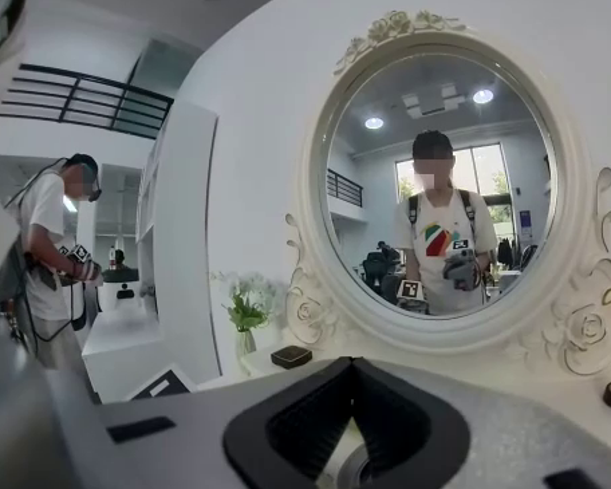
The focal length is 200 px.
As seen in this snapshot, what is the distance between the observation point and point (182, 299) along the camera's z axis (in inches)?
33.83

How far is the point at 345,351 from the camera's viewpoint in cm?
37.6

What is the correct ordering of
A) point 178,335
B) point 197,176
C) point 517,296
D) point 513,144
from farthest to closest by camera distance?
point 197,176 > point 178,335 > point 513,144 > point 517,296

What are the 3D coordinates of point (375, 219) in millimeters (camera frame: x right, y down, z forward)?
(140, -53, 389)

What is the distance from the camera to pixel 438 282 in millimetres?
293

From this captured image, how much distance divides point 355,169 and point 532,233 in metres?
0.364

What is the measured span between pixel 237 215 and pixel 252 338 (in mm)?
428

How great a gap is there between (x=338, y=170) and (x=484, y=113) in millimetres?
327

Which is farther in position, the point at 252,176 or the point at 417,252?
the point at 252,176

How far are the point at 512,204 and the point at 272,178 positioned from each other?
1.879 ft

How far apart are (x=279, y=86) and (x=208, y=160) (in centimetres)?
56.3

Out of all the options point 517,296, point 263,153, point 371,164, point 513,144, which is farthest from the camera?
point 263,153

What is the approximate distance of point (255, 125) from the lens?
0.705m

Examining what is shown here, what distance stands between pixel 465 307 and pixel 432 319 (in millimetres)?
61

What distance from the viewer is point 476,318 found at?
0.710 ft

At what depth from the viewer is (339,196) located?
1.456 feet

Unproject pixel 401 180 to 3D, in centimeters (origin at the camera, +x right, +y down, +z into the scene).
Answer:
(18.3, -13.1, 35.9)

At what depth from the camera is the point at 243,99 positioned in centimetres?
82.3

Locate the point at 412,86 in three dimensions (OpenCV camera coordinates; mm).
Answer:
(212, -355, 340)

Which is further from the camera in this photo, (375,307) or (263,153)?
(263,153)

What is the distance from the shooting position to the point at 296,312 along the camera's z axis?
18.26 inches

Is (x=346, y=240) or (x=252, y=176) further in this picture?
(x=252, y=176)

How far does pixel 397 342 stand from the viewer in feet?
0.947
